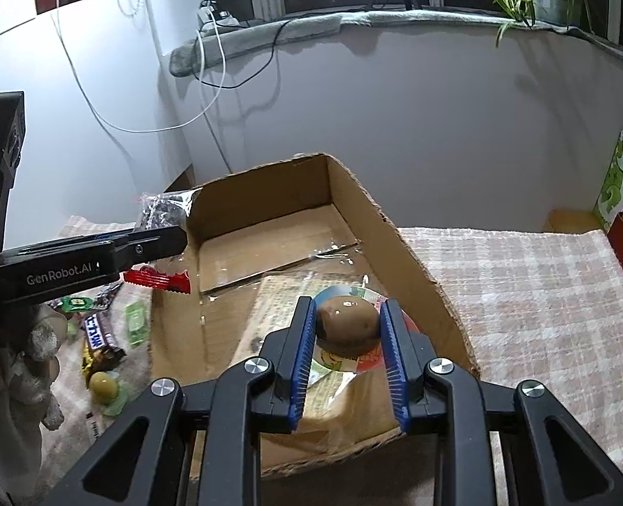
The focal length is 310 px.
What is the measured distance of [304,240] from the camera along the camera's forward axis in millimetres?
296

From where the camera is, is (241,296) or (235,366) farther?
(241,296)

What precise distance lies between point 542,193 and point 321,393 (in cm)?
71.9

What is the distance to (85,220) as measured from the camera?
422 millimetres

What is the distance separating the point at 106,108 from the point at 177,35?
0.985 ft

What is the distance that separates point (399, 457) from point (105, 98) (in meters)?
0.725

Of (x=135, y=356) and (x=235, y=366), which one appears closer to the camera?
(x=235, y=366)

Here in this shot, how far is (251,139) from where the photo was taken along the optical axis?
0.696 meters

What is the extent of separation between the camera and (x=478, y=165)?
584mm

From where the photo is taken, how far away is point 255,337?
0.191 m

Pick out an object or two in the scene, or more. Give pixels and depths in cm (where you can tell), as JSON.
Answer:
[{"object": "brown egg-shaped snack", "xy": [346, 324], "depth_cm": 11.3}, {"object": "box", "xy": [408, 257], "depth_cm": 18.8}, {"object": "flat pale bag", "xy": [287, 308]}, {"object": "yellowish egg-shaped sweet", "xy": [103, 383], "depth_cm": 19.9}]

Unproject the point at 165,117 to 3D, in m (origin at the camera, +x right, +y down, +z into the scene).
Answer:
(-0.378, -0.327, 0.660)

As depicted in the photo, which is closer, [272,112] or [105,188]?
[105,188]

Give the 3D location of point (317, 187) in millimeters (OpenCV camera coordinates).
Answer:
(6, -69, 319)

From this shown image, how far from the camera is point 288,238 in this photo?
0.990 ft

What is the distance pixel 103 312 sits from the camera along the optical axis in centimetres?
27.5

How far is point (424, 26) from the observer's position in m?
0.419

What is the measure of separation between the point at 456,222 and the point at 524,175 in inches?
8.30
